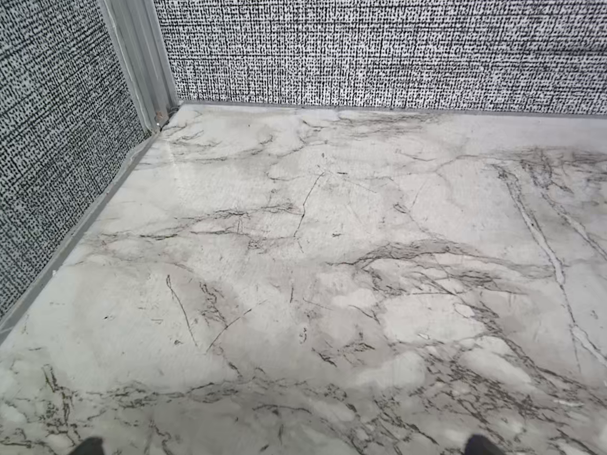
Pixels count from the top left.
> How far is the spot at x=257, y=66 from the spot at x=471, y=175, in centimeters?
approx. 27 centimeters
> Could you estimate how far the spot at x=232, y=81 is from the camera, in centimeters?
approx. 45 centimeters
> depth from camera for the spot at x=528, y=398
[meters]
approx. 0.19 meters
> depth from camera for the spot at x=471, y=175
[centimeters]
approx. 32 centimeters
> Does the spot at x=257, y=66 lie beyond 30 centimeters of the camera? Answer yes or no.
yes
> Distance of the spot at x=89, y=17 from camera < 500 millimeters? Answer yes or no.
yes
